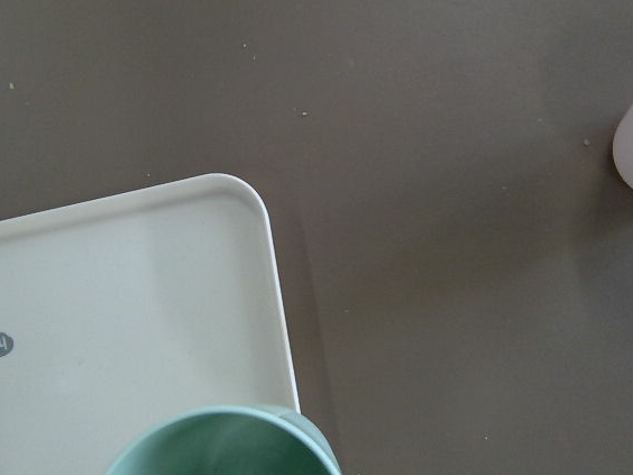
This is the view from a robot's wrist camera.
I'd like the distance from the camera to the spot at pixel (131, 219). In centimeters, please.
About 33.2 cm.
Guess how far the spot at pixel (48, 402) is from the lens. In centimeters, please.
Close to 33.0 cm.
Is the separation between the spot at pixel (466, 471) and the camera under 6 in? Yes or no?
no
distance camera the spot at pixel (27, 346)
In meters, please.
It's about 0.337 m away.
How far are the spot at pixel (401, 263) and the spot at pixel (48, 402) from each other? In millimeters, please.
I get 242 mm.
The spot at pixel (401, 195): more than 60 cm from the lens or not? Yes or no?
no
